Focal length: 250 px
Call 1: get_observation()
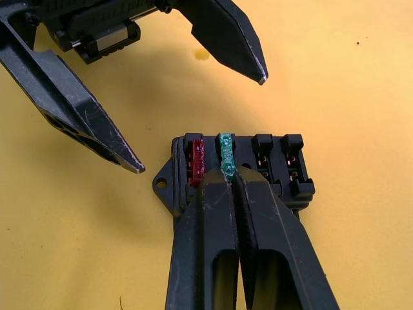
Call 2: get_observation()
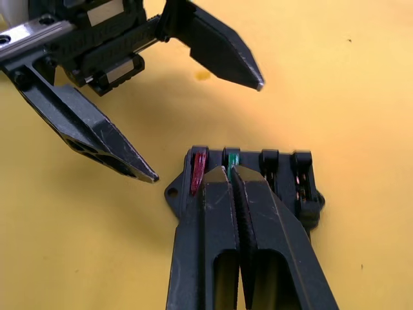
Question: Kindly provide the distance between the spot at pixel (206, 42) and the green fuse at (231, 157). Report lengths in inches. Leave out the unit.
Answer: 2.7

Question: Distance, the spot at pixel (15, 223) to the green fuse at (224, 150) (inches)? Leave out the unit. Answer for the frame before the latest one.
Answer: 4.2

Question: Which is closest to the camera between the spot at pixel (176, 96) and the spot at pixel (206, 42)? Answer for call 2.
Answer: spot at pixel (206, 42)

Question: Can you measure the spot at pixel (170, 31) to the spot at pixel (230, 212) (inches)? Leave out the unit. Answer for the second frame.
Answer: 5.5

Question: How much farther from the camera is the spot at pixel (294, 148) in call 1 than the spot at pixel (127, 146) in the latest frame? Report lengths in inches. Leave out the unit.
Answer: 1.4

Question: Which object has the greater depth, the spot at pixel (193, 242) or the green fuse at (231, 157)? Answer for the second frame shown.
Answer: green fuse at (231, 157)

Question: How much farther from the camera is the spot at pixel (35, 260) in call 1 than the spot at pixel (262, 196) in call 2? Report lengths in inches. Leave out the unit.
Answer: 1.7

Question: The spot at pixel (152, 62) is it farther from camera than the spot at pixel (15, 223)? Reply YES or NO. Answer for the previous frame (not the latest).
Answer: YES

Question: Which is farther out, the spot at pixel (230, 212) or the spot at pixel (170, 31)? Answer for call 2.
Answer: spot at pixel (170, 31)

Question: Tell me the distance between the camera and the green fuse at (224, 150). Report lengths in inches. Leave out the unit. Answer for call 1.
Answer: 4.8

